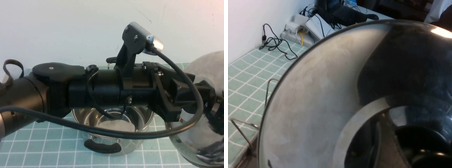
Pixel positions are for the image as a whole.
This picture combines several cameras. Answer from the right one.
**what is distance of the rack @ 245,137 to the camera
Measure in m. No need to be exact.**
0.49 m.

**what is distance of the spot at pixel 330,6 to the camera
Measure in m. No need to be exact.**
1.44 m.

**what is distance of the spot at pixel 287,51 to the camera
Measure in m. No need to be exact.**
0.85 m.

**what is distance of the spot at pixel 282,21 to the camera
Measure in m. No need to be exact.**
0.89 m.

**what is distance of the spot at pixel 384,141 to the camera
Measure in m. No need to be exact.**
0.09 m.

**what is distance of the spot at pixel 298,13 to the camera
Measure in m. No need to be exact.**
1.02 m.

